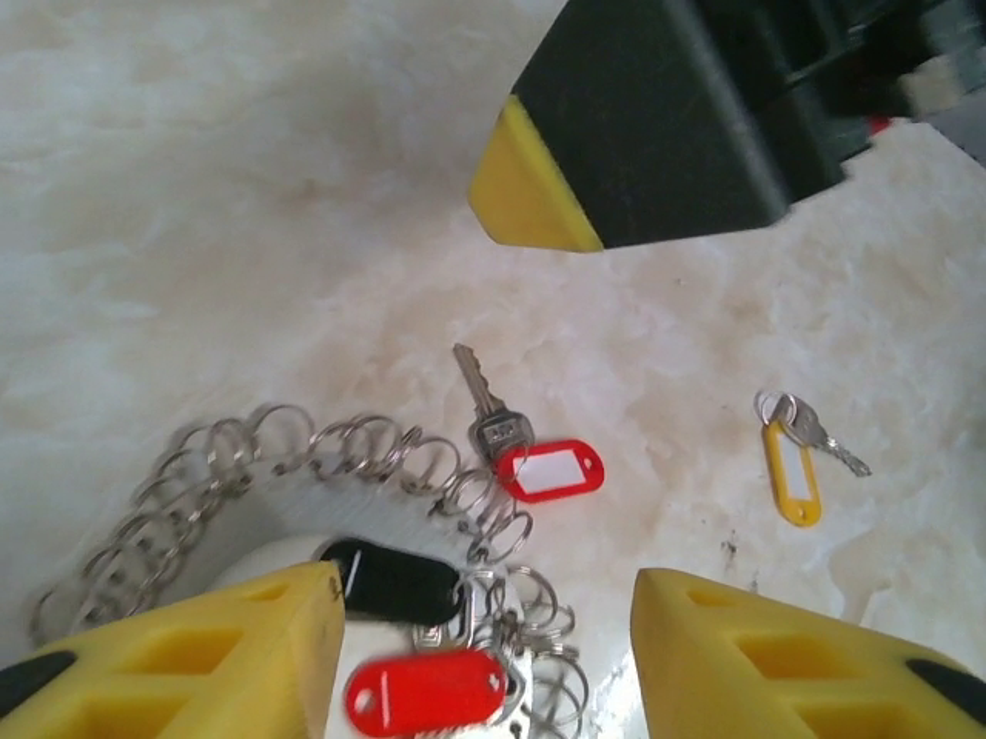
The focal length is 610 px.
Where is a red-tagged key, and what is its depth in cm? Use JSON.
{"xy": [424, 690], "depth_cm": 18.7}
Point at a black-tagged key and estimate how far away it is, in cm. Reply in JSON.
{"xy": [393, 582], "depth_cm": 19.7}
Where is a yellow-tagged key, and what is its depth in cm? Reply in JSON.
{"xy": [792, 470], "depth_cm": 26.8}
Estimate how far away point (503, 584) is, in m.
0.21
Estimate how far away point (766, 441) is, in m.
0.27
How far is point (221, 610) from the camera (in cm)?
7.5
